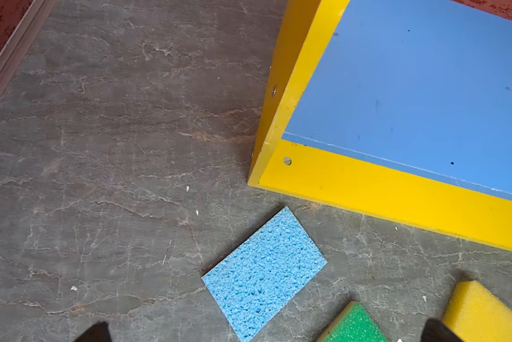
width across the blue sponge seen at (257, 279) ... 75mm.
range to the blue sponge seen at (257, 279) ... 335mm.
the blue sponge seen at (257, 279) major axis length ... 118mm.
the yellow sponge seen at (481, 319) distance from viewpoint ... 351mm.
